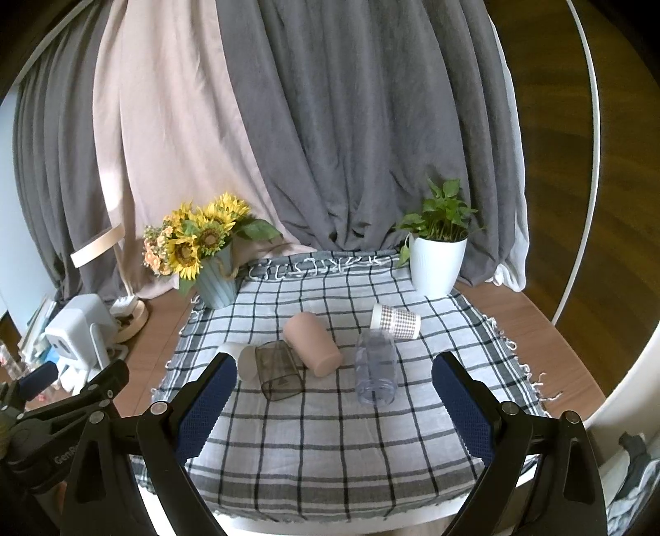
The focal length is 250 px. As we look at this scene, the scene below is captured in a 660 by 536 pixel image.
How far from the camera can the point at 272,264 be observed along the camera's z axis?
2.383 feet

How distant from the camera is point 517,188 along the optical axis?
47.8 centimetres

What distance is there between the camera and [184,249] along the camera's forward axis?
1.512 feet

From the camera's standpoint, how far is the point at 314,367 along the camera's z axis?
40.6 cm

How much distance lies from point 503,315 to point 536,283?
0.145 metres

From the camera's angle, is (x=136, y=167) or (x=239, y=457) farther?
(x=136, y=167)

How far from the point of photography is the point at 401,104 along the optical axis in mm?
499

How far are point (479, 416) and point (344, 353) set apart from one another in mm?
422

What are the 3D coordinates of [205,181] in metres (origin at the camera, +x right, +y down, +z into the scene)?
(-0.346, -0.275, 0.582)

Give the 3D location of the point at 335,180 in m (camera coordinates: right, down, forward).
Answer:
(0.003, -0.260, 0.608)

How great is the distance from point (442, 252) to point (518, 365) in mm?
290

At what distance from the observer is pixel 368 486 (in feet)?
0.839

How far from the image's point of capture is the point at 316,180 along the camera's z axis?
1.977 feet

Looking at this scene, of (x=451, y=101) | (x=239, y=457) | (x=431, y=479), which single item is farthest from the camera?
(x=451, y=101)

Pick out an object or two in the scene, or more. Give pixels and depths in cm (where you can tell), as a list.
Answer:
- chequered paper cup (396, 322): 46.1 cm
- smoky clear square cup (279, 369)
- clear plastic cup (375, 367)
- white potted plant (437, 264): 53.3 cm
- white cup (239, 361)
- pink cup (314, 342): 42.5 cm

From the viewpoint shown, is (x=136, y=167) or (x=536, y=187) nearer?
(x=536, y=187)

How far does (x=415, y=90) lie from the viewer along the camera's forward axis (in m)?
0.449

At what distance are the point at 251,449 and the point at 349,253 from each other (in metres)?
0.569
